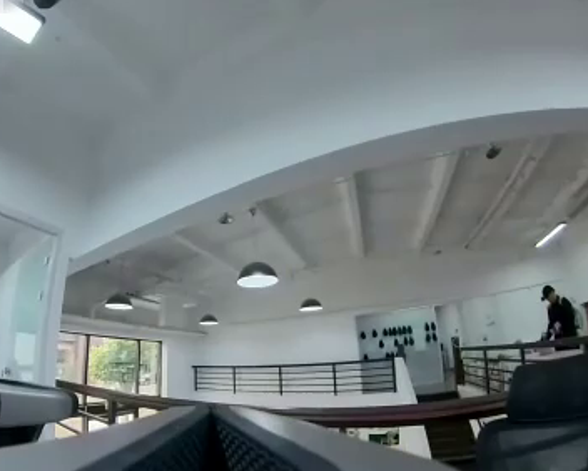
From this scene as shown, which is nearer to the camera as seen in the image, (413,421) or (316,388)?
(413,421)

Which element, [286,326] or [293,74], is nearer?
[293,74]

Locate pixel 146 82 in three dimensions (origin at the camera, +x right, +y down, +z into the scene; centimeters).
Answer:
(-130.0, -155.8, 204.1)

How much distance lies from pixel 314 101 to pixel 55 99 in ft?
8.082

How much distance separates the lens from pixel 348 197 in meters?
4.639

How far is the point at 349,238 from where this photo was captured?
615.2cm

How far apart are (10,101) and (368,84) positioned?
3156mm

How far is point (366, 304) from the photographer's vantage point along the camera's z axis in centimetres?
686.9

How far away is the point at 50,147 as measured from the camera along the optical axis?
1833 millimetres

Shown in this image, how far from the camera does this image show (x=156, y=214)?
5.340 ft

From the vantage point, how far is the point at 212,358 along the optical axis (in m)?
7.201

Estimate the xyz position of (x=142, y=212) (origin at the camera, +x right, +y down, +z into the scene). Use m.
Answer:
(-1.125, -0.211, 1.698)

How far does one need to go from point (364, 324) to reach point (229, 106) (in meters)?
7.383

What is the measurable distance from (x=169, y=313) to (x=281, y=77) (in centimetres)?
520.8

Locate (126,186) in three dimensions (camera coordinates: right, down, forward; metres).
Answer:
(-1.462, -0.507, 1.945)

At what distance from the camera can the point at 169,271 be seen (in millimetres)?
5950

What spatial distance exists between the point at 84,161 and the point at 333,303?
6541 mm

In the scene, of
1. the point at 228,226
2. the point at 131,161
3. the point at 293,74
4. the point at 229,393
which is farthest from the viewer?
the point at 229,393

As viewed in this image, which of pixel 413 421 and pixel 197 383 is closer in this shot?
pixel 413 421

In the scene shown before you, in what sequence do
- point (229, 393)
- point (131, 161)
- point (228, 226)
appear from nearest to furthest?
1. point (131, 161)
2. point (228, 226)
3. point (229, 393)

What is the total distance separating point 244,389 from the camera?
6601 millimetres

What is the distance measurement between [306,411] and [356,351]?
6.351 meters

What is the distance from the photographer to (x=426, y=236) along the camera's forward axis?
582.9 cm
